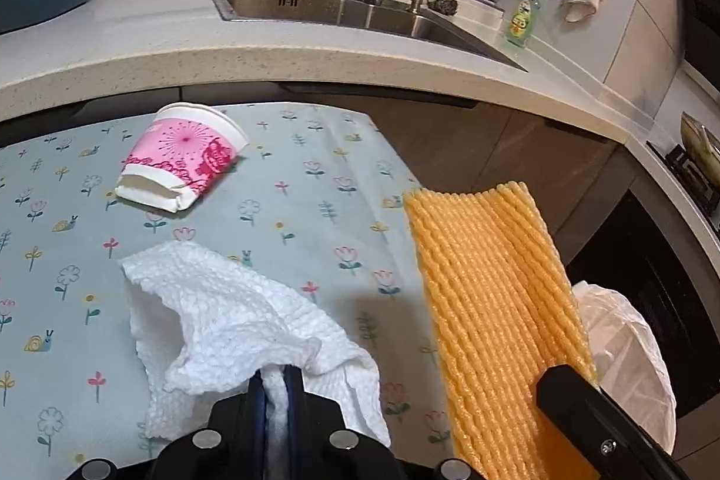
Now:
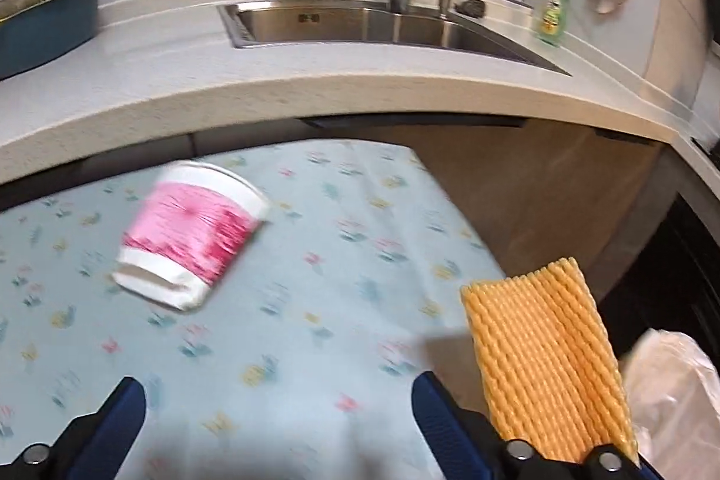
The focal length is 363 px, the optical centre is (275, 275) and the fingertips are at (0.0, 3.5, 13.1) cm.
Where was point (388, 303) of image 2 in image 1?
[342, 220]
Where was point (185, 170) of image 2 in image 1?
[183, 109]
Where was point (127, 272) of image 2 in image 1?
[130, 184]
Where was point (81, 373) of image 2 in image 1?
[83, 266]
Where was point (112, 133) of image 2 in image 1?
[113, 80]
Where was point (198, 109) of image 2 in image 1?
[191, 66]
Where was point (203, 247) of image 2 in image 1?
[197, 166]
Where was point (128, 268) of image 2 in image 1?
[132, 179]
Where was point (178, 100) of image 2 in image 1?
[174, 57]
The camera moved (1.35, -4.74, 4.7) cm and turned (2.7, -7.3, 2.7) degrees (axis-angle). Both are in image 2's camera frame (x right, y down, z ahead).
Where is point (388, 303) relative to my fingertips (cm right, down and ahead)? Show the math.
Same point in image 1: (342, 220)
Lens distortion: small
With the camera's turn undone = (342, 220) rotated by (-2.7, 7.3, -2.7) degrees = (388, 232)
Disparity in y = 232 - 303 = -71 px
Pixels from centre = 232 - 275 = -43 px
Depth = (focal length * move down - pixels from centre * move ahead) / disparity = (363 * (-4.74) - (-43) * 4.7) / (-71) = (-1720.62 - (-202.1)) / (-71) = -1518.52 / (-71) = 21.4 cm
Right of the camera ~ 6.9 cm
Down from the camera ~ 1.7 cm
Offset = (right, down, depth) - fingertips = (6.9, 1.7, 21.4) - (0.0, 3.5, 13.1) = (6.9, -1.8, 8.3) cm
Is that point where the fingertips would close? no
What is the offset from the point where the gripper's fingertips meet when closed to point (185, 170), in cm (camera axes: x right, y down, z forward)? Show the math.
Same point in image 1: (183, 109)
Lens distortion: too large to triangulate
Depth by eye ~ 23.1 cm
Right of the camera ~ -6.1 cm
Down from the camera ~ -7.0 cm
Offset = (right, down, depth) - fingertips = (-6.1, -7.0, 23.1) - (0.0, 3.5, 13.1) = (-6.1, -10.5, 10.0) cm
Is that point where the fingertips would close? no
